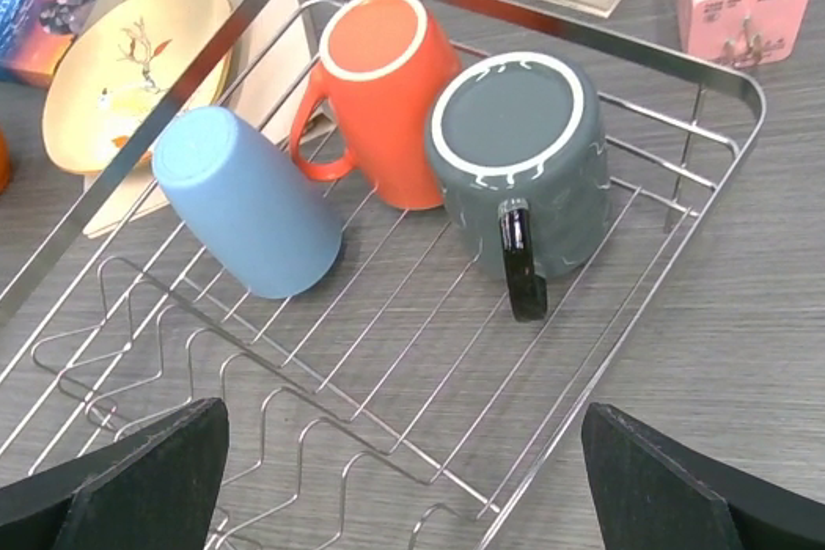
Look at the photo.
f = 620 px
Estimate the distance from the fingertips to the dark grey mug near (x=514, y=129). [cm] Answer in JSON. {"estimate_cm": 18.1}
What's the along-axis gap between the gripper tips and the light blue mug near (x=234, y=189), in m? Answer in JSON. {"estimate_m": 0.177}
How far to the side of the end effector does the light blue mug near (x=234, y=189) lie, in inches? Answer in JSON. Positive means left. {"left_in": 3.5}
